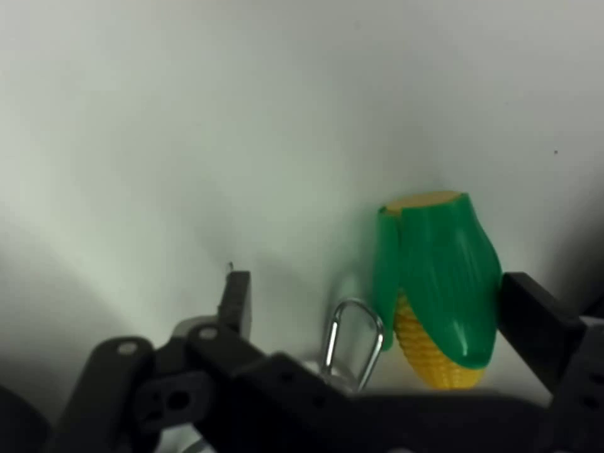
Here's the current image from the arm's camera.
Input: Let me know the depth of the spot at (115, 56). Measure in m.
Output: 0.165 metres
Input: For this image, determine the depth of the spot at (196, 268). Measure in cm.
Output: 17.7 centimetres
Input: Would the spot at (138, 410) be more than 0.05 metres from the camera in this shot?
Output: yep
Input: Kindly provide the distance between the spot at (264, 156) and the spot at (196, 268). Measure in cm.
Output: 5.1 centimetres
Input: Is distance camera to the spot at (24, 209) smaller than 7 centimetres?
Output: nope
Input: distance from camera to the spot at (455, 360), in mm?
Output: 167 millimetres
